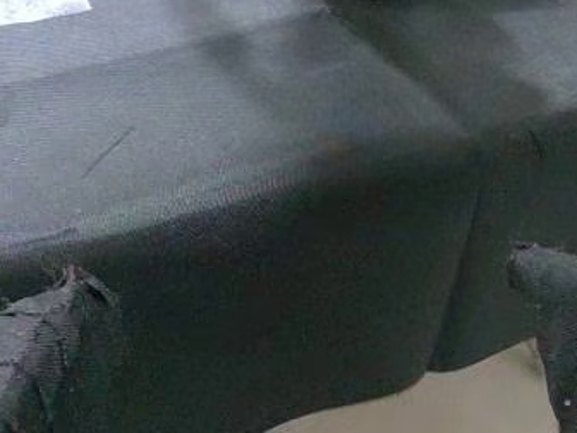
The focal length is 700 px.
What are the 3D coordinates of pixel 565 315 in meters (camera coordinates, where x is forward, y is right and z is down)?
(0.090, 0.036, 0.013)

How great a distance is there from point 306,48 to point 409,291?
0.096m

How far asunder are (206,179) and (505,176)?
0.104m

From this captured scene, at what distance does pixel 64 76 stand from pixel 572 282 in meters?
0.194

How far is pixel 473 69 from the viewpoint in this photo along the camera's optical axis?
0.257 meters

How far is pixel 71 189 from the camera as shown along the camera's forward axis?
203 mm

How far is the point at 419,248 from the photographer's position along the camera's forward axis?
24.2 cm

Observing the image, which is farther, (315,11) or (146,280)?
(315,11)

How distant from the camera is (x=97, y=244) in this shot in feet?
0.633

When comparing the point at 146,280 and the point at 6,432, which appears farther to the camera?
the point at 146,280

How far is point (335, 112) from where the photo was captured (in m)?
0.234

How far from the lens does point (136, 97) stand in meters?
0.232

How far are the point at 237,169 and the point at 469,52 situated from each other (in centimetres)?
10.9

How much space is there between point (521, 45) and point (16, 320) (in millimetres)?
237

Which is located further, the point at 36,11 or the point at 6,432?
the point at 36,11

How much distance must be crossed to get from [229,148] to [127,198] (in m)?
0.036

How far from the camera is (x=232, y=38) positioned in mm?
256

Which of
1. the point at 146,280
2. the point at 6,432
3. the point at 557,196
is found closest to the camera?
the point at 6,432

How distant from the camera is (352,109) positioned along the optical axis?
0.775 ft

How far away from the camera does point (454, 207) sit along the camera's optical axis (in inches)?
9.32

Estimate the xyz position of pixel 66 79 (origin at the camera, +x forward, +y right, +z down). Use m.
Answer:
(0.235, -0.076, -0.047)

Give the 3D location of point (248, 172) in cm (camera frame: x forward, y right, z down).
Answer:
(21.3, -1.3, -1.3)

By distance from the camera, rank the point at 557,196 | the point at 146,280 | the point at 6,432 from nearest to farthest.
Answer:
1. the point at 6,432
2. the point at 146,280
3. the point at 557,196
